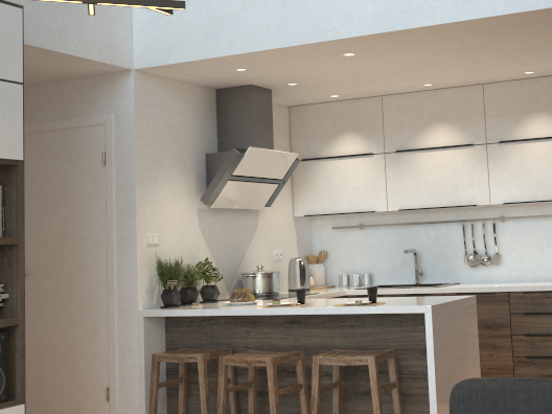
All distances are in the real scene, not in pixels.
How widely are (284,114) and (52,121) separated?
7.00 ft

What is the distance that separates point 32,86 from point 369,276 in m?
3.09

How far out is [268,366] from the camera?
5236 mm

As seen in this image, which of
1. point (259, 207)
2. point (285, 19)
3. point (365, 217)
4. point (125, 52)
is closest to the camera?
point (285, 19)

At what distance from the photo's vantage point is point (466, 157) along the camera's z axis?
711cm

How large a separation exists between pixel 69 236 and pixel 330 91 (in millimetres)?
2270

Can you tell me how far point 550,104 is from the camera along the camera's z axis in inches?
267

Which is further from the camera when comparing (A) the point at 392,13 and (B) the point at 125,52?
(B) the point at 125,52

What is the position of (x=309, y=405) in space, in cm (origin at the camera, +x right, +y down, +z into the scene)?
(21, 118, 567)

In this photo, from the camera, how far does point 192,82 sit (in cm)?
662

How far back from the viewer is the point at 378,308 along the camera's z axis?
521cm

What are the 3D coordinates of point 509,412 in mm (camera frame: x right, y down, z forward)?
(889, 781, 3524)

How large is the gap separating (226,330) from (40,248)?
145 cm

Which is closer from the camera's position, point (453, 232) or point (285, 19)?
point (285, 19)

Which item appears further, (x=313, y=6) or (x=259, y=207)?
(x=259, y=207)

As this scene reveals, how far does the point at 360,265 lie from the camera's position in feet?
25.9

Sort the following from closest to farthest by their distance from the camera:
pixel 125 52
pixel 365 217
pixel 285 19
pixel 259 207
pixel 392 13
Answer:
pixel 392 13 → pixel 285 19 → pixel 125 52 → pixel 259 207 → pixel 365 217

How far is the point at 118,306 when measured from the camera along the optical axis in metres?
6.12

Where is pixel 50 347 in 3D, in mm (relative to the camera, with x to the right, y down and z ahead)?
(-1478, 921, 6388)

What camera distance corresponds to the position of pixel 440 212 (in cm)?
755

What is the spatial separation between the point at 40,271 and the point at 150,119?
4.16ft

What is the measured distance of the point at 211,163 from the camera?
675 centimetres

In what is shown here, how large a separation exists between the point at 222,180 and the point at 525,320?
7.83ft
